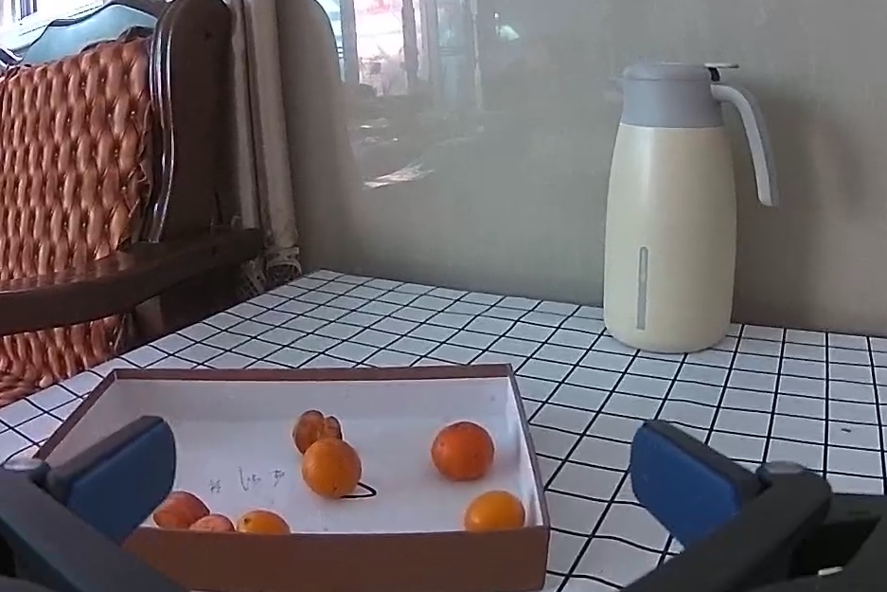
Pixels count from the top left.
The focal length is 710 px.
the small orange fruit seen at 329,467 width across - 0.04 m
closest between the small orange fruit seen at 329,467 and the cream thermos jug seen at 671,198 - The small orange fruit
